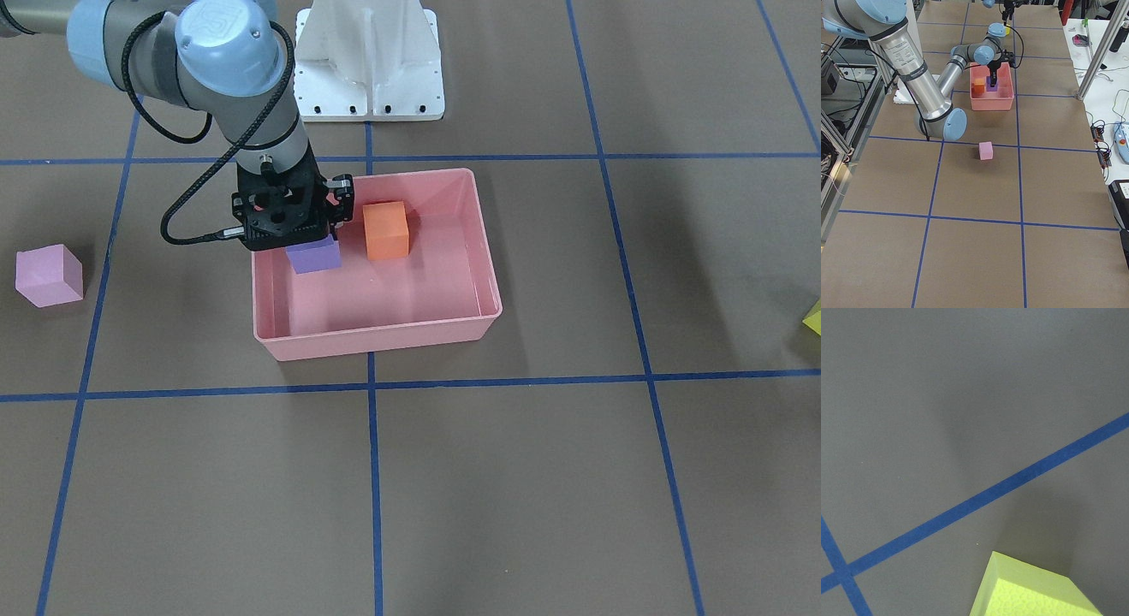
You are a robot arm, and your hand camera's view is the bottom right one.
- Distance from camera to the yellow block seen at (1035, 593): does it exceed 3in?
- yep
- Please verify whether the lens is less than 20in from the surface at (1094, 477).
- yep
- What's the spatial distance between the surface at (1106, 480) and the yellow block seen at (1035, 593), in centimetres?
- ~10.9cm
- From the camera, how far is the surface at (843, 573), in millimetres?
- ~219mm
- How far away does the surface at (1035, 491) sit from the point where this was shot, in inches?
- ~8.8in
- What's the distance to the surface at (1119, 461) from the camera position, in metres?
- ~0.224m
